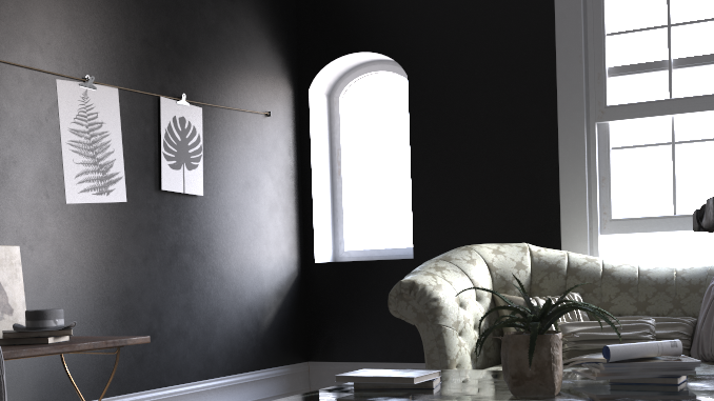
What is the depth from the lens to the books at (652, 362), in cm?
318.7
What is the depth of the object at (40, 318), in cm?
412.2
